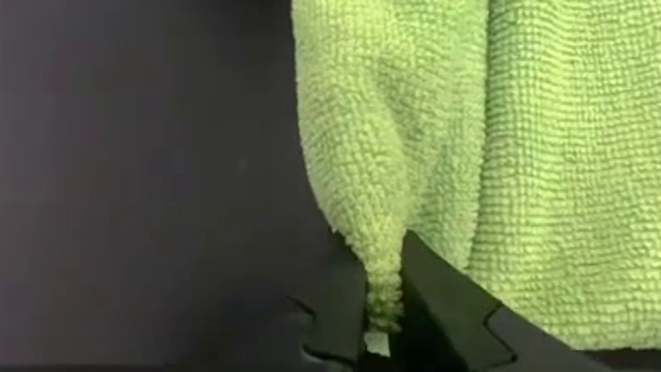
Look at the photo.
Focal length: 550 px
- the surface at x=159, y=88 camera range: 15 cm
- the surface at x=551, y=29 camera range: 13 cm
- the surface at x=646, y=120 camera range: 13 cm
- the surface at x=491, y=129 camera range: 13 cm
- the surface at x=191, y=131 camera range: 15 cm
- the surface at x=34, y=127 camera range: 15 cm
